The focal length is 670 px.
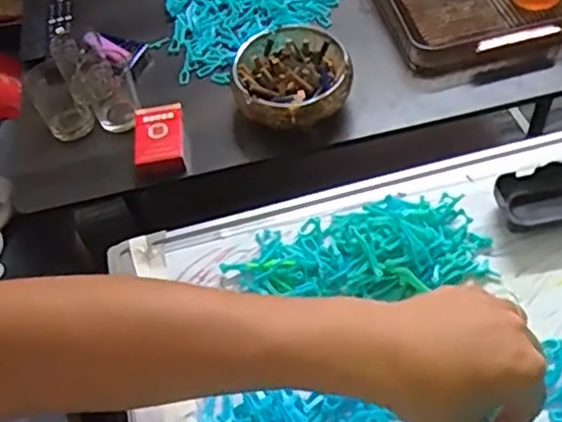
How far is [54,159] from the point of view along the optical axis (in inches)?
31.60

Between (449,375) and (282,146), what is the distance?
456 millimetres

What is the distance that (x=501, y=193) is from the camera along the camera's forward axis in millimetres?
562

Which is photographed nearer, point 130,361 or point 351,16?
point 130,361

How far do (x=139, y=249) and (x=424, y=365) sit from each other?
280 millimetres

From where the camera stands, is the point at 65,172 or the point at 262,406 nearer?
the point at 262,406

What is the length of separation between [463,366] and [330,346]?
0.245 feet

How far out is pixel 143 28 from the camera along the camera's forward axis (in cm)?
96.1

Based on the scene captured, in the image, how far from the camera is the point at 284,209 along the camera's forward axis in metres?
0.58

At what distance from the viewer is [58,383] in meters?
0.37

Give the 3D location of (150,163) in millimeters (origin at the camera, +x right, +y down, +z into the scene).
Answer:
(-151, -56, 763)

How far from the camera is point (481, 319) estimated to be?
0.40 metres

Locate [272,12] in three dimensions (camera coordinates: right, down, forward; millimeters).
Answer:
(-12, -275, 905)

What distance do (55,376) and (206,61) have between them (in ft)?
1.91

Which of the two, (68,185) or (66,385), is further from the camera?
(68,185)

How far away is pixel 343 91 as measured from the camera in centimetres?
75.3

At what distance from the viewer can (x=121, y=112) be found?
84.7 cm

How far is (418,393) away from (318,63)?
0.49 meters

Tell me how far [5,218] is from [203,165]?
268mm

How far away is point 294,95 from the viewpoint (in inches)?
30.10

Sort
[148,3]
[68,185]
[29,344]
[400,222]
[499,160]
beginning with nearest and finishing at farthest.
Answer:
[29,344] < [400,222] < [499,160] < [68,185] < [148,3]

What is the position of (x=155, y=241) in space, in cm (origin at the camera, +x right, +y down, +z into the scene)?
(-10.7, 2.5, 56.8)

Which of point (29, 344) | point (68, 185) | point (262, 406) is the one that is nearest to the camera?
point (29, 344)
